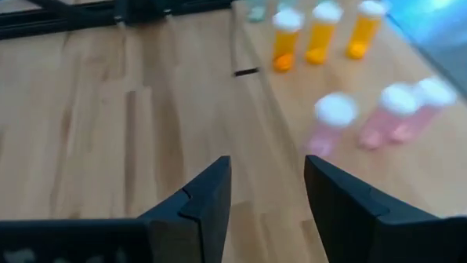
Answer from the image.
### Shift needed to aim at the yellow bottle at (327, 12), excluding any forward motion?
6.9 cm to the right, 6.9 cm up

### How far must I translate sideways so my jaws align with the pink bottle at (335, 109)?
5.4 cm to the right

### How much farther forward along the tool axis is the pink bottle at (335, 109) than the fingertips?
8.2 cm

### So how far away from us is the yellow bottle at (327, 12) in this picture?
25.5 cm

